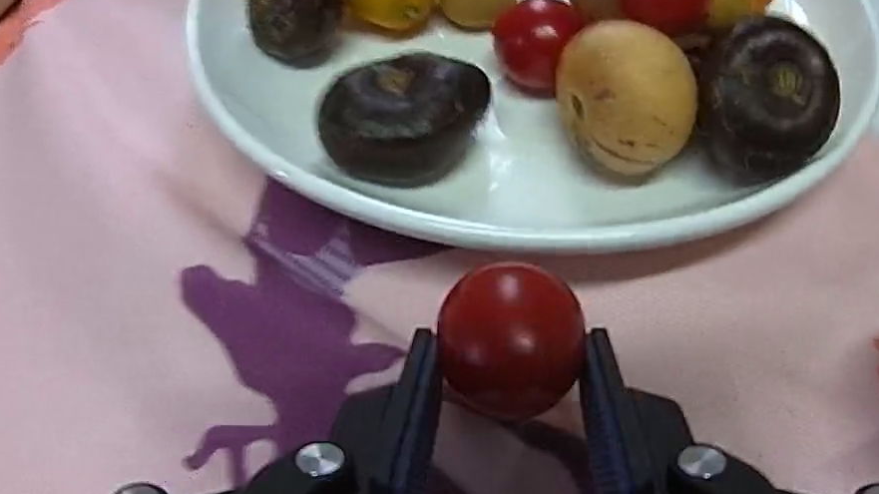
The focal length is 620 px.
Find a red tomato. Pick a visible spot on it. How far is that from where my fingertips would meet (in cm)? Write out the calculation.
Where the fingertips would meet: pixel (506, 347), depth ≈ 13.1 cm
Red tomato: pixel (510, 338), depth ≈ 11.4 cm
Forward = object depth - fingertip depth = 11.4 - 13.1 = -1.7 cm
Right of the fingertips ≈ 0.1 cm
Down from the fingertips ≈ -0.6 cm
Total distance = sqrt(forward^2 + right^2 + down^2) = sqrt((-1.7)^2 + 0.1^2 + (-0.6)^2) = 1.8 cm
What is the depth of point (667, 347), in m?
0.15
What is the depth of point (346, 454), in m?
0.08
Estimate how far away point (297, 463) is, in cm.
8.0
